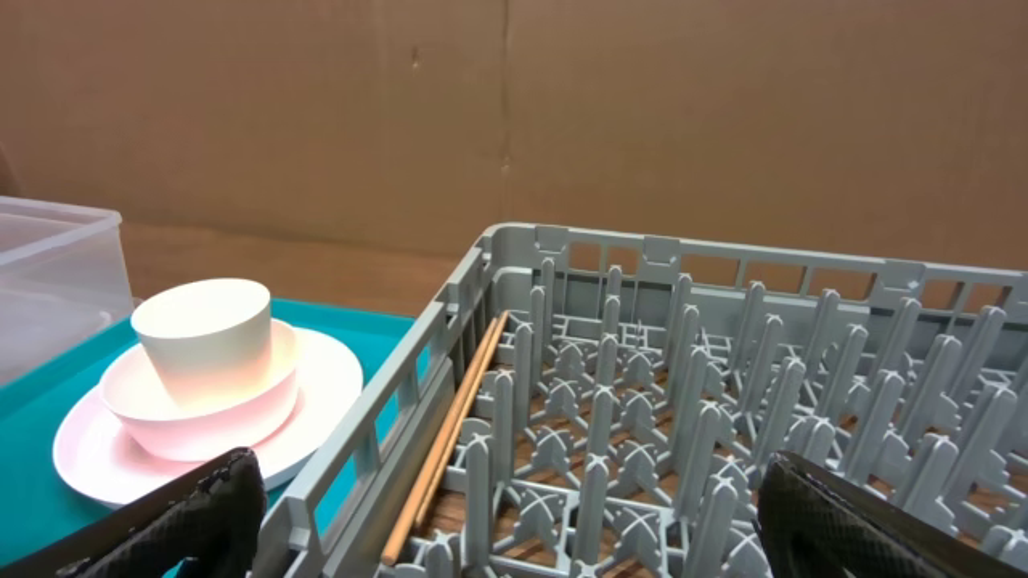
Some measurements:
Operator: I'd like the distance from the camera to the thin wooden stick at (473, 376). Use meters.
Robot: I'd estimate 0.369 meters.
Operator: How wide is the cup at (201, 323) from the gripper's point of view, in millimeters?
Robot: Probably around 71 millimeters.
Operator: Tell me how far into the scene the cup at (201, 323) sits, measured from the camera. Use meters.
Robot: It's roughly 0.316 meters from the lens.
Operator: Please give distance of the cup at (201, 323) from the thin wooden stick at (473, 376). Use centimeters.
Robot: About 17.5 centimeters, straight-line.
